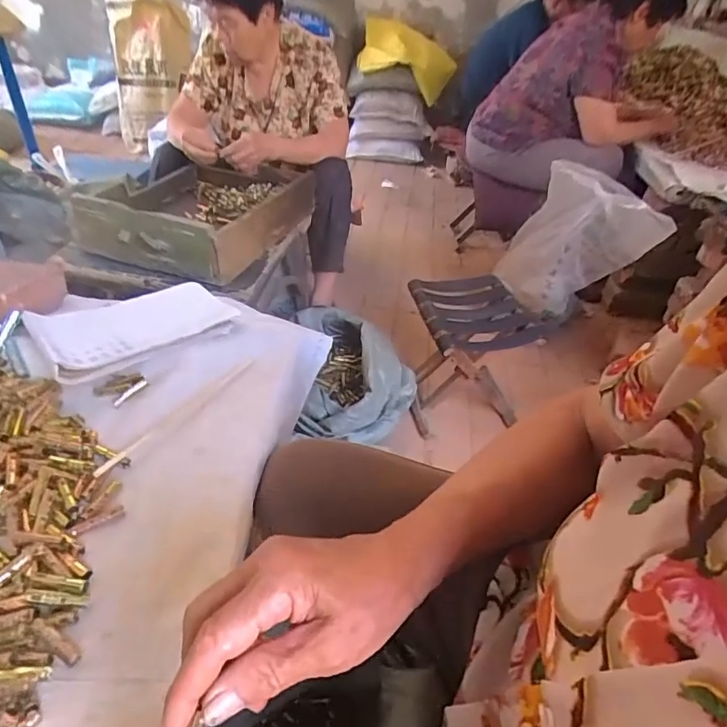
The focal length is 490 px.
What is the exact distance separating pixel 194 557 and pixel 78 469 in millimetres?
137

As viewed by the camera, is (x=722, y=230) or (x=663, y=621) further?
(x=722, y=230)

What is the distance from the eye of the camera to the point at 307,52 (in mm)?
1270

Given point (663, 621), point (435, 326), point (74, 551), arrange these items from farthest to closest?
point (435, 326) > point (74, 551) > point (663, 621)

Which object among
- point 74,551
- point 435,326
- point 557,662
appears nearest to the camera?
point 557,662

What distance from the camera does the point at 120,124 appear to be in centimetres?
244.1

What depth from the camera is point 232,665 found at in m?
0.231

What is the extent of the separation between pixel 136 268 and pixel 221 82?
649 mm

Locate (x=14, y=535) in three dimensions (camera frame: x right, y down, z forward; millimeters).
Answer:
(-266, 131, 375)

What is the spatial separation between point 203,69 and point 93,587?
135.0cm

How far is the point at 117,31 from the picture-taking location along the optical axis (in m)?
2.150

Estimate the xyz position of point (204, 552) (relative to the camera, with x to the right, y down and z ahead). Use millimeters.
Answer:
(-124, 148, 385)

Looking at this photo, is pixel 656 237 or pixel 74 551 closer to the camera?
pixel 74 551

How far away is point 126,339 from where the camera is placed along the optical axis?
532mm

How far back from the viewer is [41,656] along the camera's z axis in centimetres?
31.5

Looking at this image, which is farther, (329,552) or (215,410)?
(215,410)

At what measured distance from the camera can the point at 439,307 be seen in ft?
3.854

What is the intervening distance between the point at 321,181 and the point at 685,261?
1.215m

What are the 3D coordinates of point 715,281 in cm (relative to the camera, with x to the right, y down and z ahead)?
(20.0, -4.6, 28.0)

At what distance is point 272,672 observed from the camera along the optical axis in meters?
0.231

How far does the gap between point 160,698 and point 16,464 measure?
0.237 m

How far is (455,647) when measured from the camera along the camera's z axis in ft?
1.371

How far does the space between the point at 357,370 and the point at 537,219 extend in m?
0.692
